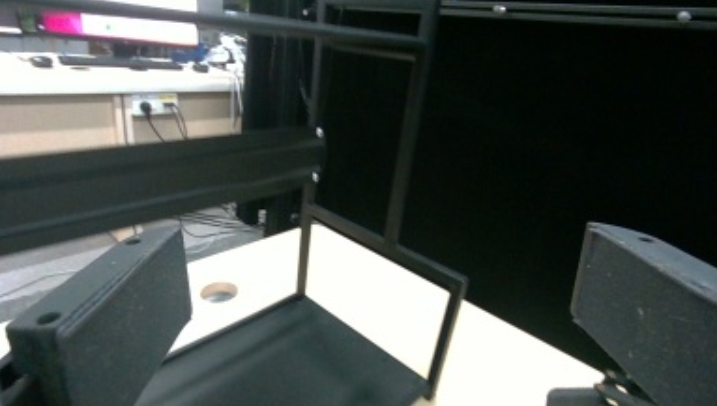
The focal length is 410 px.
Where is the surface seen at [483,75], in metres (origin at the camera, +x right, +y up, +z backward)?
(0.326, 0.332, -1.070)

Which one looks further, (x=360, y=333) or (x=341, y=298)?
(x=341, y=298)

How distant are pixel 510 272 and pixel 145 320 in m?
1.05

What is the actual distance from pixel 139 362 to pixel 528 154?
1.03m

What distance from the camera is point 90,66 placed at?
5.025 feet

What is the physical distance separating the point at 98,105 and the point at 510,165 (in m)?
1.35

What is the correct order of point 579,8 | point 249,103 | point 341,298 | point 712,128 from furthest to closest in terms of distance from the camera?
point 249,103
point 579,8
point 712,128
point 341,298

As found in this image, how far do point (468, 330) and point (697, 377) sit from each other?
45.7 cm

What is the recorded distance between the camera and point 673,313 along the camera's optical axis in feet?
0.23

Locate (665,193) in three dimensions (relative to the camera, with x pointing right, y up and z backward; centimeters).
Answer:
(60.0, 1.8, -80.5)

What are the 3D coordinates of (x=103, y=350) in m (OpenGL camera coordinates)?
(-0.040, -0.023, -0.062)

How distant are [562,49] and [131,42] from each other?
5.574ft

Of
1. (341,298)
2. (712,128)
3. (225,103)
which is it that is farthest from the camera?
(225,103)

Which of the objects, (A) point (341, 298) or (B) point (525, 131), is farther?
(B) point (525, 131)

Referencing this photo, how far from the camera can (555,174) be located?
94.7 cm

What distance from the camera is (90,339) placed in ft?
0.19

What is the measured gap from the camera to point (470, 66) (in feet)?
3.60

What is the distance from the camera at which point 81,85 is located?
131.9 cm

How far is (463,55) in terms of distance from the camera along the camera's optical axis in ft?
3.65

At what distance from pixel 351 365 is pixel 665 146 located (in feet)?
2.52

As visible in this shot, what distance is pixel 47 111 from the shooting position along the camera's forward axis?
4.213 feet

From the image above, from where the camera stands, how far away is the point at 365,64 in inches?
47.94

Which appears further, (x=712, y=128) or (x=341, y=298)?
(x=712, y=128)
